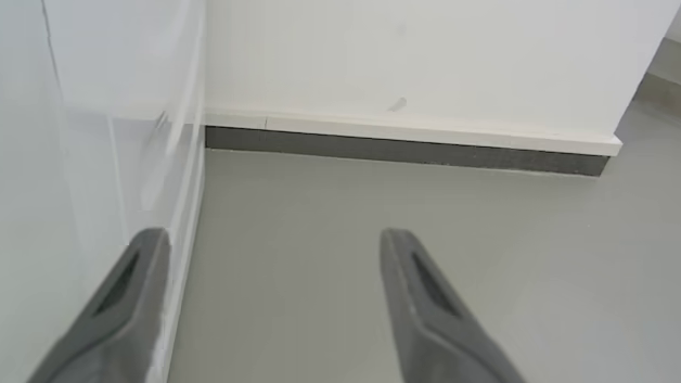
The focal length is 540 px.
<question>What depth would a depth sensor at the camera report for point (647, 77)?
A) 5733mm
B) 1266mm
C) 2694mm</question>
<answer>B</answer>
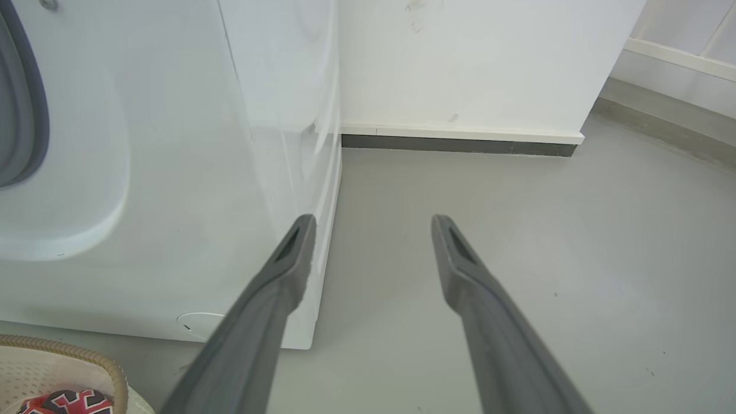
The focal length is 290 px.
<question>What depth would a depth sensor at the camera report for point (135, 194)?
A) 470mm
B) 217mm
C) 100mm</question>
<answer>B</answer>
